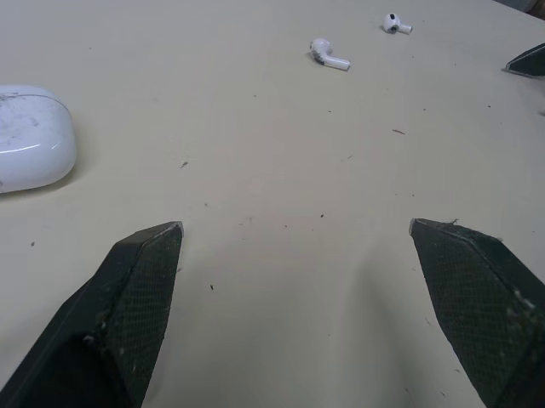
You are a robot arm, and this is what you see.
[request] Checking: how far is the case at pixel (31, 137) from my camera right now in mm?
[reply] 112 millimeters
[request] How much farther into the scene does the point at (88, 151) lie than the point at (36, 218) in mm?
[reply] 24 millimeters
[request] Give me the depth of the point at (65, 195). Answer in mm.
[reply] 118 millimeters
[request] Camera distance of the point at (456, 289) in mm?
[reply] 76 millimeters
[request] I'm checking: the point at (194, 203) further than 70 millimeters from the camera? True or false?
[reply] true
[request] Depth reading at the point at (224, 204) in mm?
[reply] 132 millimeters
